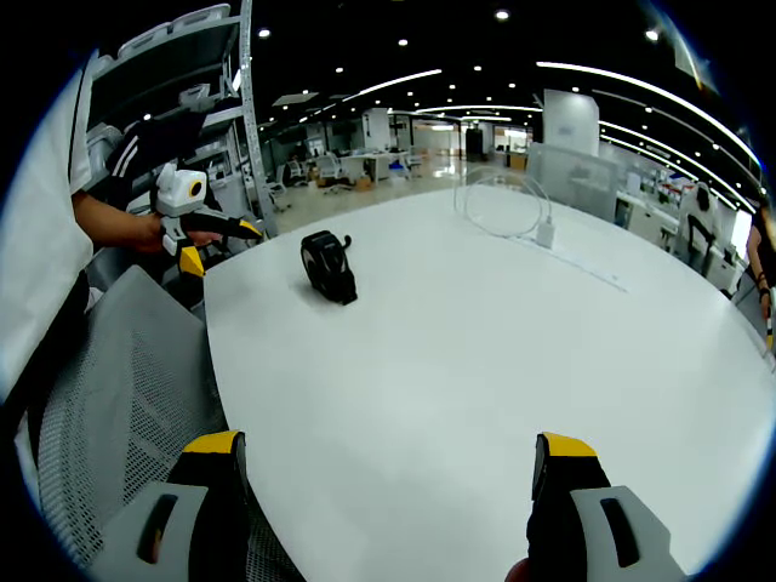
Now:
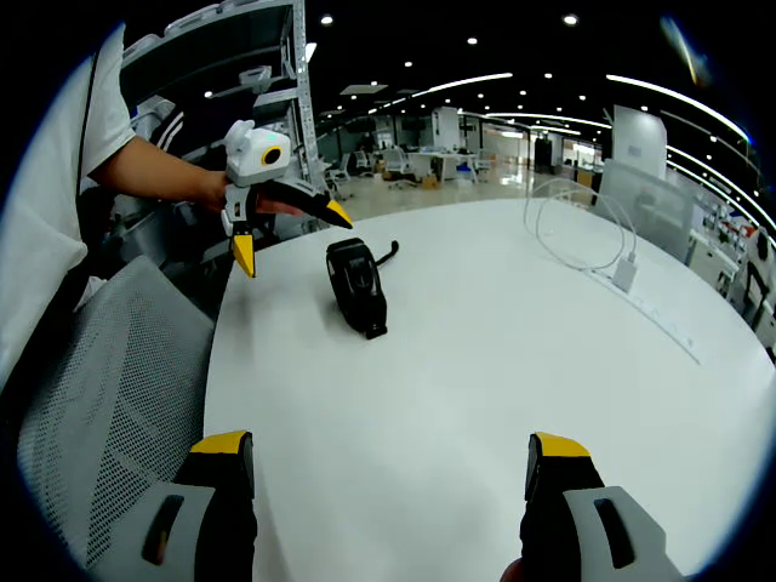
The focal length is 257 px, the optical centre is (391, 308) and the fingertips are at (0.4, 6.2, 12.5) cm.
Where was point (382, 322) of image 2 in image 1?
[353, 290]
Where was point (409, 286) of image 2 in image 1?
[367, 267]
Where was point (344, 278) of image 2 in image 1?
[321, 260]
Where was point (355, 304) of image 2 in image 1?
[331, 280]
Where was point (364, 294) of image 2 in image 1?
[337, 271]
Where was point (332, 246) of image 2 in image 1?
[307, 238]
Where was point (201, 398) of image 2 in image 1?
[207, 387]
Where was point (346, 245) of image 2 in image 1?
[318, 236]
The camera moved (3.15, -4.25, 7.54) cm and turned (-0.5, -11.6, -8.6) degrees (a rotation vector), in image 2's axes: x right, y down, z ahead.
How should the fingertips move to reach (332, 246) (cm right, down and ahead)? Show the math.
Match in image 1: (307, 238)
Lens distortion: too large to triangulate
Estimated depth ≈ 26.9 cm
Right of the camera ≈ -6.4 cm
Down from the camera ≈ -6.7 cm
Offset = (right, down, depth) − fingertips = (-6.4, -6.7, 26.9) − (0.4, 6.2, 12.5) = (-6.8, -12.9, 14.4) cm
If I closed now, would that point be between the fingertips? no
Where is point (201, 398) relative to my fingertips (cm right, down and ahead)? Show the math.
Match in image 1: (207, 387)
Lens distortion: too large to triangulate
Estimated depth ≈ 23.1 cm
Right of the camera ≈ -22.5 cm
Down from the camera ≈ 10.6 cm
Offset = (right, down, depth) − fingertips = (-22.5, 10.6, 23.1) − (0.4, 6.2, 12.5) = (-22.9, 4.4, 10.6) cm
If I closed now, would that point be between the fingertips? no
